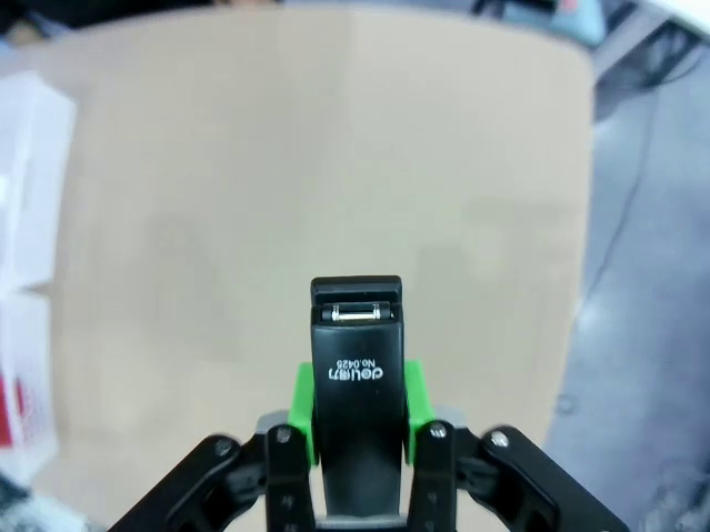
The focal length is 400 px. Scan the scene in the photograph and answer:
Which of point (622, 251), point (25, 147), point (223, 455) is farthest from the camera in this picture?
point (622, 251)

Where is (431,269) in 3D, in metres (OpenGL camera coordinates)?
(0.060, -0.003, -0.312)

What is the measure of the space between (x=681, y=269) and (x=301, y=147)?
1.49 m

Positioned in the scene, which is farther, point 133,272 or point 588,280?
point 588,280

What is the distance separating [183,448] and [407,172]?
1.059 feet

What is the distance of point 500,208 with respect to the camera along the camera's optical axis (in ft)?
1.00

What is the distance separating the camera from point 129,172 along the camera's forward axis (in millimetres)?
328

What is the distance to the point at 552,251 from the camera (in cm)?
30.4

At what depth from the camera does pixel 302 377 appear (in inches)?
5.24

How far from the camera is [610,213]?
113.5 cm

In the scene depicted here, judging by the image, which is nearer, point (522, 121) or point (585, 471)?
point (522, 121)

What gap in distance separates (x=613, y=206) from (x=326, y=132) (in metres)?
1.20

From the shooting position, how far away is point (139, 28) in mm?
321

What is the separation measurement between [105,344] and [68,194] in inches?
6.18

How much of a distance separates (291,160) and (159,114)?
13.9cm

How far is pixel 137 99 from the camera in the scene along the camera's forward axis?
1.063ft

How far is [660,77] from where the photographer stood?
993mm

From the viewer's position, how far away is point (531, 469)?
0.08 metres

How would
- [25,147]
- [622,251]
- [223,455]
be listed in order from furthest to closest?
[622,251] → [25,147] → [223,455]

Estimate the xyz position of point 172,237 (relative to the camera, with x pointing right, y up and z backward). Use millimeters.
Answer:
(-158, 25, -327)

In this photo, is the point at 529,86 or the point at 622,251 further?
the point at 622,251

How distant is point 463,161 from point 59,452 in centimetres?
53.7

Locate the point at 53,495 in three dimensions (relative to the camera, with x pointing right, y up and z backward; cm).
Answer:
(-39.6, -30.0, -35.8)
